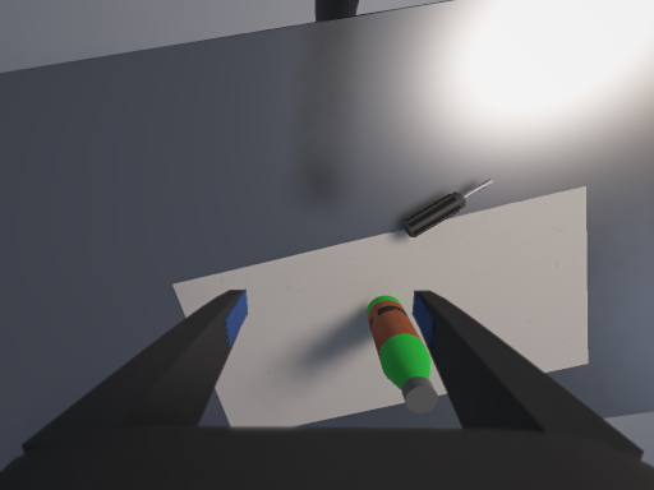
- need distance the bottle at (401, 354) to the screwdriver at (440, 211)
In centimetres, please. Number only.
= 17.7
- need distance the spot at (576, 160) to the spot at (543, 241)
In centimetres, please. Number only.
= 10.9
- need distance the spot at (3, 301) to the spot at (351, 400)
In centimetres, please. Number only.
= 51.7
